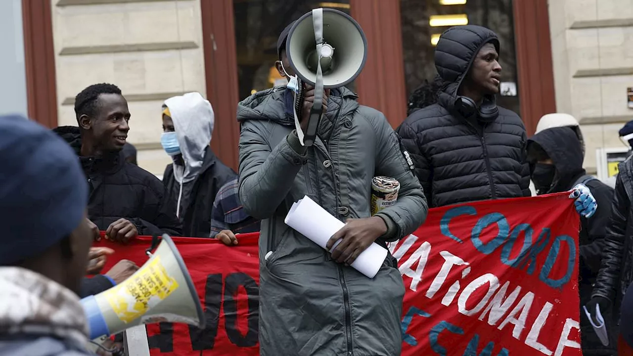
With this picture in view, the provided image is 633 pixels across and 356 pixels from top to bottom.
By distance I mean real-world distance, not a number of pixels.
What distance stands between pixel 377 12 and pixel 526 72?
1.55m

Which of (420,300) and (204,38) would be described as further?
(204,38)

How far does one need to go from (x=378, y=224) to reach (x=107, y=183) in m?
1.95

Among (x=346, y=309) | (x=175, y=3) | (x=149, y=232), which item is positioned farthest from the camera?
(x=175, y=3)

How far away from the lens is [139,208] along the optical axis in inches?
210

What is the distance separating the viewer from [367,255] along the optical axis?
3.93 meters

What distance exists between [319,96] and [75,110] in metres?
2.43

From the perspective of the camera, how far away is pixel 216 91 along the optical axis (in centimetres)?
909

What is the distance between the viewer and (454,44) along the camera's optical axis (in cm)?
570

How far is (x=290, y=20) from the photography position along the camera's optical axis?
366 inches

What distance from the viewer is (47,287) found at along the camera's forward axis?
1638 mm

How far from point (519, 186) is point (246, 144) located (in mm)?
2144

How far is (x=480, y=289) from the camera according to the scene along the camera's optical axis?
5512mm

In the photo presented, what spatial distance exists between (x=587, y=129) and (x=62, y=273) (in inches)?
299

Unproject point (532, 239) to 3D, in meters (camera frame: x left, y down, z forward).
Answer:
(-1.27, 0.36, 5.64)

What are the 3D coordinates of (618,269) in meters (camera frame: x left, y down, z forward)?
(-1.67, 0.51, 5.33)

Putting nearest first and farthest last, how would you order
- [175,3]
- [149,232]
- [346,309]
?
[346,309] < [149,232] < [175,3]

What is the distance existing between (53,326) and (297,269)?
2.35 metres

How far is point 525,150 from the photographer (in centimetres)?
575

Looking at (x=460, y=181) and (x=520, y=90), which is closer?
(x=460, y=181)

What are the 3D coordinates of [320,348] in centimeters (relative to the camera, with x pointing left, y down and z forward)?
(-2, 68, 384)

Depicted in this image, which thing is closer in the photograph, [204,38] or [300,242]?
[300,242]

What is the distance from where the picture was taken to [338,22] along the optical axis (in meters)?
3.98
